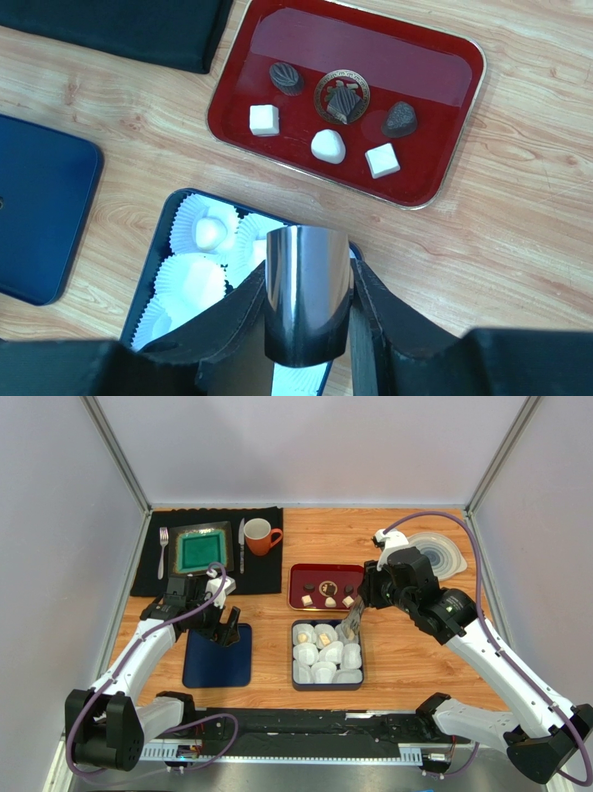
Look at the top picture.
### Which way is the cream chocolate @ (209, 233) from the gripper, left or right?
Looks like left.

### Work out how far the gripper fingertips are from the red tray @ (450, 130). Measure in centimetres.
It measures 28 cm.

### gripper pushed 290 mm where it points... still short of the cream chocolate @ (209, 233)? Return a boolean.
false

